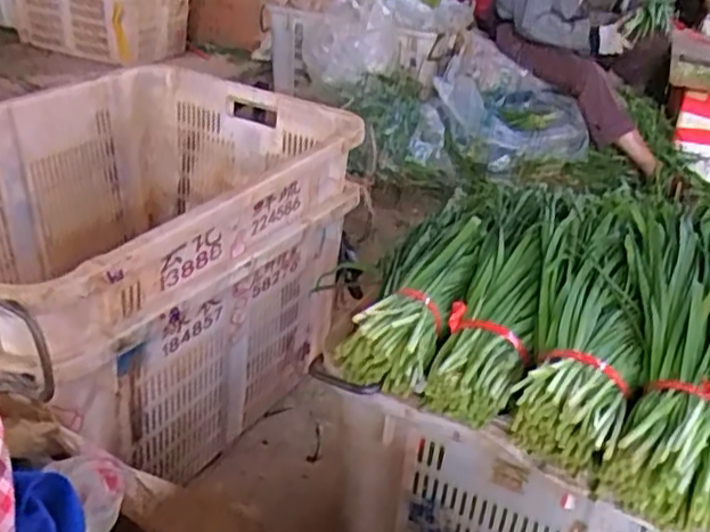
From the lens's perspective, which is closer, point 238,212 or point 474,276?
point 474,276

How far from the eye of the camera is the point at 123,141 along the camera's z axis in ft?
4.48

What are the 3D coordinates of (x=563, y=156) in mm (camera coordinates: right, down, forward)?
(639, -335, 2289)

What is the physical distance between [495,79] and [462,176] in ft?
1.99

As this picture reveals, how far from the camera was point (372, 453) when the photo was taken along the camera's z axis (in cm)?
83.9

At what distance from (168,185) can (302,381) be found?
441 mm

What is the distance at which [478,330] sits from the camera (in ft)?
2.50

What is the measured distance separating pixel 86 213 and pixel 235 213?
453 mm

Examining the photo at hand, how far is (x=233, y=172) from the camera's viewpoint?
4.427ft

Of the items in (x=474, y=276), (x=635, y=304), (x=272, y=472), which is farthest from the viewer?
(x=272, y=472)

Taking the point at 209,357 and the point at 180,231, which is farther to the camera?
the point at 209,357

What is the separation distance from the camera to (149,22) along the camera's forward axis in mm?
2762

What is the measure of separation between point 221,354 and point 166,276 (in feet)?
0.64

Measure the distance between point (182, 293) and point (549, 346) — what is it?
17.22 inches

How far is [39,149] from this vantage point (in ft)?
3.94

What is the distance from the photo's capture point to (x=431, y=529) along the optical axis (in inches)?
32.56

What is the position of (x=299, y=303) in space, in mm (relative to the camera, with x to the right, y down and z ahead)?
(-88, 59, 1191)

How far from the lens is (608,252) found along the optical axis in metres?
0.83

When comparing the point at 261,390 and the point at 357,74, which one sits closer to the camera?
the point at 261,390

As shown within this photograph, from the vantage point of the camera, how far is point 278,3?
8.335ft

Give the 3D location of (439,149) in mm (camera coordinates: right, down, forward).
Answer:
(239, -329, 2131)

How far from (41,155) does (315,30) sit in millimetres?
1335

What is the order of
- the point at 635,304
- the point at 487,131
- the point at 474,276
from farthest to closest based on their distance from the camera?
the point at 487,131, the point at 474,276, the point at 635,304
